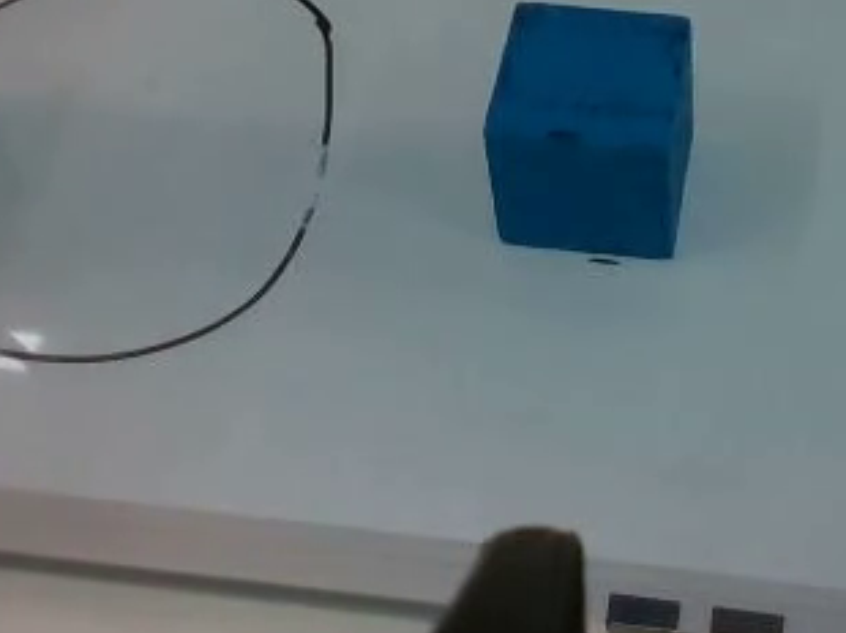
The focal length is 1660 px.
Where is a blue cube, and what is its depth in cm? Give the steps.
Position in the image: (588, 129)
Endpoints: (577, 249), (600, 10)
Size in the image = sqrt((600 - 577)^2 + (249 - 10)^2) = 240 px
True size: about 6.7 cm
Distance = focal length * true size / size in the image = 1660 * 6.7 / 240 = 46.3 cm
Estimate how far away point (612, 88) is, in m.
0.438
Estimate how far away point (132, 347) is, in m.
0.453
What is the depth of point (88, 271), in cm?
47.1
